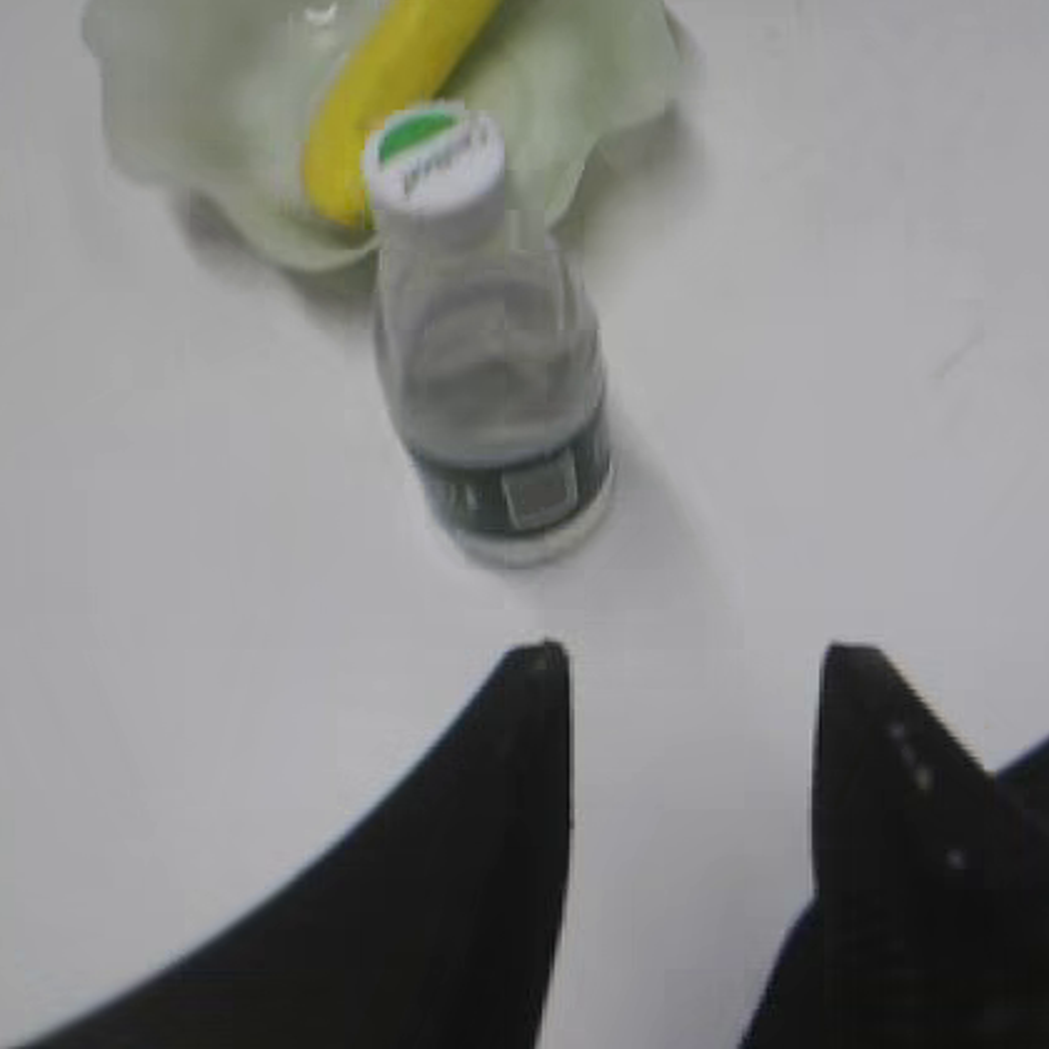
Which is closer: the banana near x=435, y=13, the bottle near x=485, y=350?
A: the bottle B: the banana
A
Find the distance between the plate near x=163, y=23 and the camera.
A: 17.7 in B: 3.9 in C: 6.4 in D: 10.7 in
A
gripper aperture needed for the bottle near x=485, y=350?
A: 3.1 in B: 2.1 in
B
